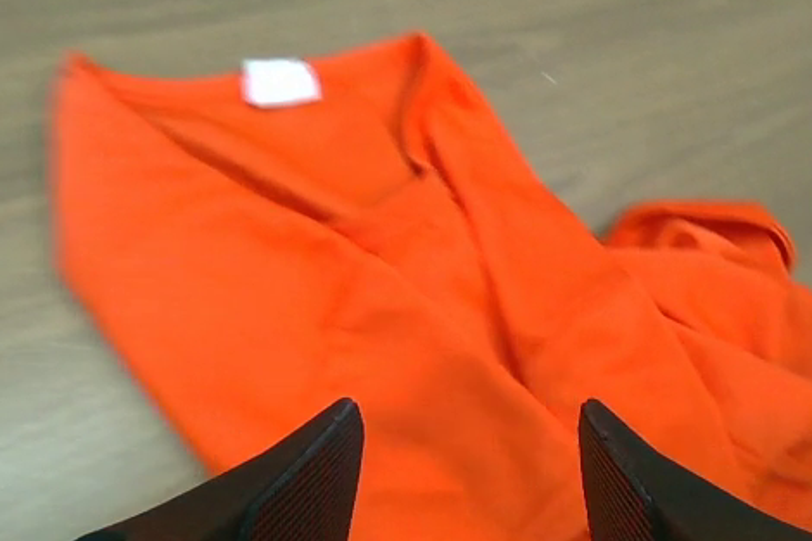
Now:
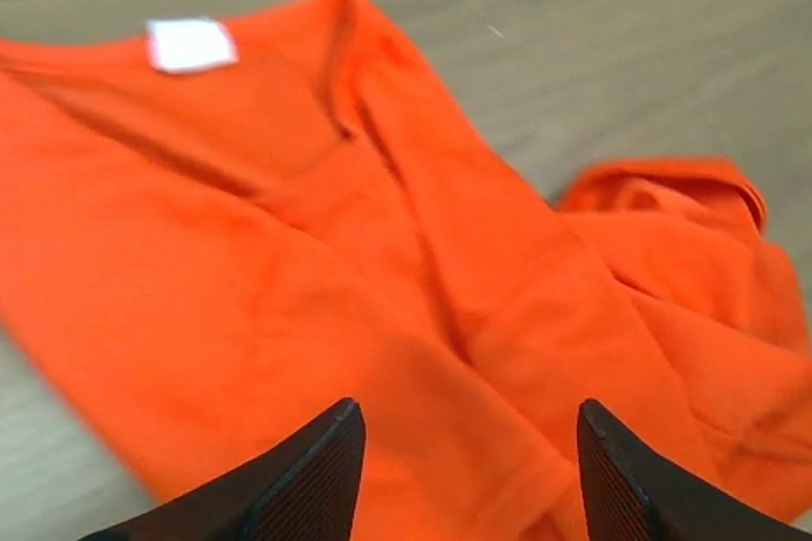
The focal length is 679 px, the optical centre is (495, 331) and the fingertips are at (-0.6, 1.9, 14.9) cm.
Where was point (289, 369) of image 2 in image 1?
[357, 381]
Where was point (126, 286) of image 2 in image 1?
[214, 299]
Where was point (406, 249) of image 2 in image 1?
[470, 276]
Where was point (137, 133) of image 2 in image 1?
[230, 161]
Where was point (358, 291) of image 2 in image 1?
[424, 312]
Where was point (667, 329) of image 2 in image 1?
[706, 359]
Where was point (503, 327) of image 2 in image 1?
[556, 352]
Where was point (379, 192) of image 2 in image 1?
[445, 223]
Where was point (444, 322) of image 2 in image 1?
[502, 344]
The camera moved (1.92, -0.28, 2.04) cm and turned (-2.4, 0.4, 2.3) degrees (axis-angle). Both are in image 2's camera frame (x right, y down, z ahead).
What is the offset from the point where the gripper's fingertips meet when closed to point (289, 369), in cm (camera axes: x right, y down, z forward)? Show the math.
Match in image 1: (357, 381)
Lens distortion: small
With the camera's turn undone = (357, 381) rotated by (2.4, -0.4, -2.3) degrees = (354, 358)
Shift in x = 354 - 289 = 65 px
Pixels from centre = 354 - 495 = -141 px
Depth = (focal length * move right - pixels from centre * move ahead) / shift = (679 * 1.92 - (-141) * 2.04) / 65 = (1303.68 - (-287.64)) / 65 = 1591.32 / 65 = 24.5 cm
Right of the camera = (x - centre x) * depth / focal length = (289 - 495) * 24.5 / 679 = -7.4 cm
Down from the camera = (y - centre y) * depth / focal length = (369 - 331) * 24.5 / 679 = 1.4 cm
Offset = (right, down, depth) - fingertips = (-7.4, 1.4, 24.5) - (-0.6, 1.9, 14.9) = (-6.8, -0.5, 9.6) cm
Between the fingers? no
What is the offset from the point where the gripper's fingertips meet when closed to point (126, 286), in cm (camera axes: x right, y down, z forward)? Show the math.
Match in image 1: (214, 299)
Lens distortion: small
With the camera's turn undone = (214, 299) rotated by (2.4, -0.4, -2.3) degrees = (206, 282)
Shift in x = 206 - 126 = 80 px
Pixels from centre = 206 - 495 = -289 px
Depth = (focal length * move right - pixels from centre * move ahead) / shift = (679 * 1.92 - (-289) * 2.04) / 80 = (1303.68 - (-589.56)) / 80 = 1893.24 / 80 = 23.7 cm
Right of the camera = (x - centre x) * depth / focal length = (126 - 495) * 23.7 / 679 = -12.9 cm
Down from the camera = (y - centre y) * depth / focal length = (286 - 331) * 23.7 / 679 = -1.6 cm
Offset = (right, down, depth) - fingertips = (-12.9, -1.6, 23.7) - (-0.6, 1.9, 14.9) = (-12.3, -3.5, 8.8) cm
Between the fingers? no
